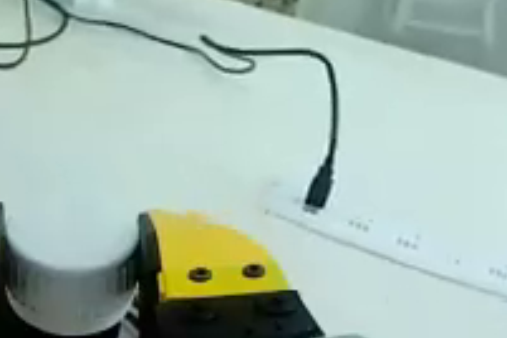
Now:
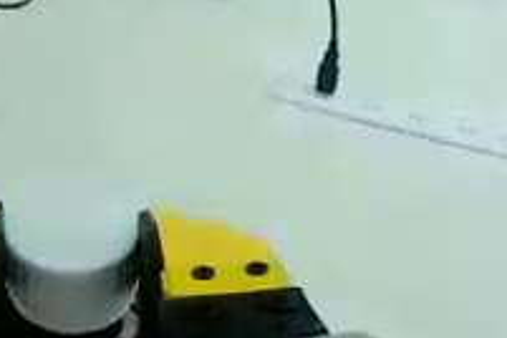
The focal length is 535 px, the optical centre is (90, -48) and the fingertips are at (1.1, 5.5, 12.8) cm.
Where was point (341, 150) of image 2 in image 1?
[327, 265]
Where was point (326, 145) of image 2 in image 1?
[312, 259]
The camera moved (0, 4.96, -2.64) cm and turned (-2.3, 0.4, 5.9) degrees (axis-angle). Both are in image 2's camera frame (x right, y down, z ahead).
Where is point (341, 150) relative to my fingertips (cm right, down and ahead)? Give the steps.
Same point in image 1: (327, 265)
Lens distortion: too large to triangulate
Depth ≈ 32.0 cm
Right of the camera ≈ 17.2 cm
Down from the camera ≈ 13.5 cm
From the fingertips = (right, down, depth) − fingertips = (17.2, 13.5, 32.0) − (1.1, 5.5, 12.8) = (16.1, 8.0, 19.2) cm
Between the fingers? no
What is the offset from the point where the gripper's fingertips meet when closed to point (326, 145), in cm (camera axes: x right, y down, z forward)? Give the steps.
Same point in image 1: (312, 259)
Lens distortion: too large to triangulate
Depth ≈ 32.9 cm
Right of the camera ≈ 16.4 cm
Down from the camera ≈ 13.4 cm
From the fingertips = (right, down, depth) − fingertips = (16.4, 13.4, 32.9) − (1.1, 5.5, 12.8) = (15.3, 7.9, 20.1) cm
Between the fingers? no
